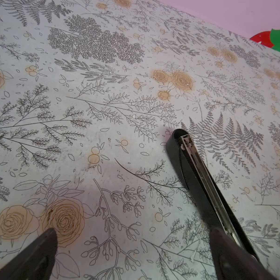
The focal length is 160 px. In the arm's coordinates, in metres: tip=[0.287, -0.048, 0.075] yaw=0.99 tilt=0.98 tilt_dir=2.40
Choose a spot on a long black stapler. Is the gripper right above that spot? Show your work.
Long black stapler: pixel (196, 174)
Going straight down, the gripper lands at: (116, 237)
Offset right in the image ≈ 0.081 m
Offset up in the image ≈ 0.057 m
Image right, in the arm's axes = (cos(yaw), sin(yaw)) = (cos(0.99), sin(0.99)) = (0.549, 0.836)
Image up, in the arm's axes = (-sin(yaw), cos(yaw)) = (-0.836, 0.549)
Move = offset right · image right + offset up · image up = 0.081 · (0.549, 0.836) + 0.057 · (-0.836, 0.549) = (-0.003, 0.099) m
Target = tip + move = (0.287, -0.048) + (-0.003, 0.099) = (0.284, 0.051) m
Length of the move = √((-0.003)² + 0.099²) = 0.099 m
Lined up (within 0.02 m)? 0.099 ≥ 0.02, so no
